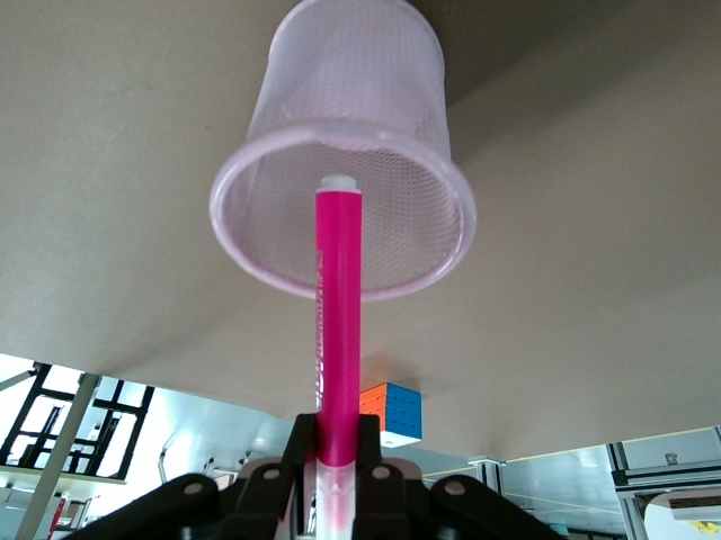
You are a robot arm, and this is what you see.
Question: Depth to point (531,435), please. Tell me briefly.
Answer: The estimated depth of point (531,435) from the camera is 74cm.

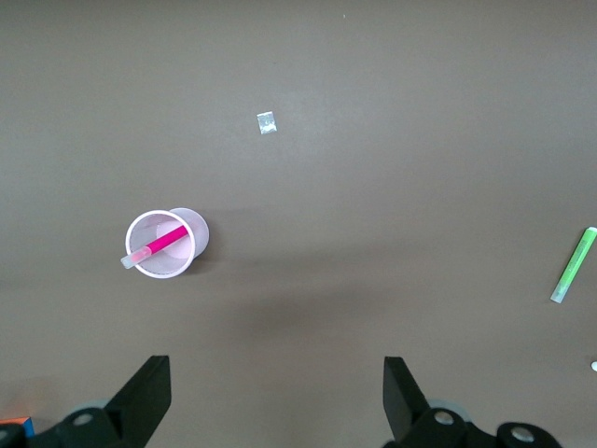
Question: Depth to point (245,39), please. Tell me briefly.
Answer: The estimated depth of point (245,39) from the camera is 52cm.

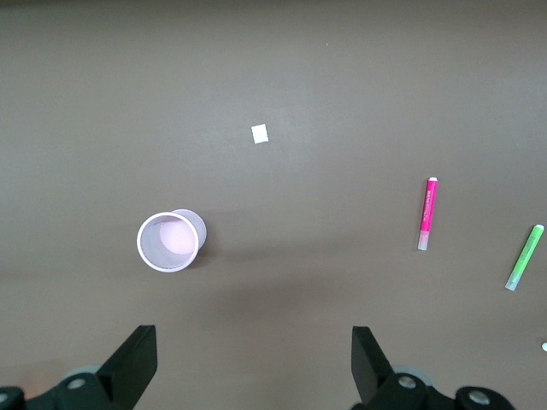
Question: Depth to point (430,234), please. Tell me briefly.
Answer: The estimated depth of point (430,234) from the camera is 60cm.

